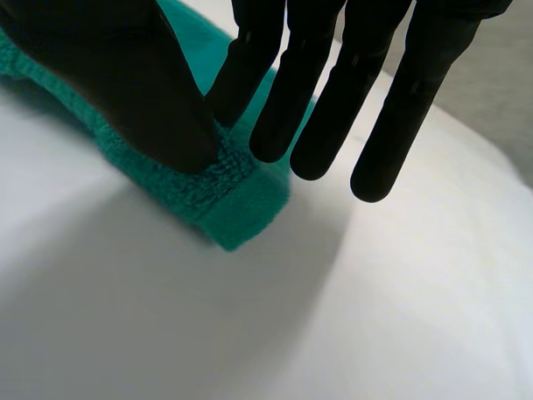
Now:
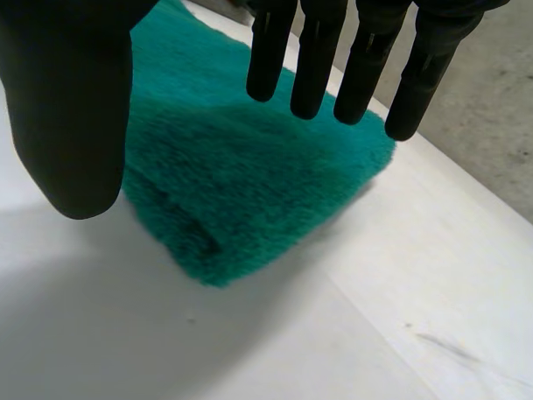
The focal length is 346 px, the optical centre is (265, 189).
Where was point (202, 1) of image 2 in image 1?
out of view
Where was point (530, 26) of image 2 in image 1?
out of view
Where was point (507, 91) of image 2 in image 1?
out of view
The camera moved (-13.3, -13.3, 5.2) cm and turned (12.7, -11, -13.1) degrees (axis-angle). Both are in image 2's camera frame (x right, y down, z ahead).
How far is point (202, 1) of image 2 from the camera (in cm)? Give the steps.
Match in image 1: out of view, so can't triangulate
Estimated depth ≈ 45.3 cm
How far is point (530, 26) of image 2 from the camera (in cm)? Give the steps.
Match in image 1: out of view, so can't triangulate
Estimated depth ≈ 52.3 cm
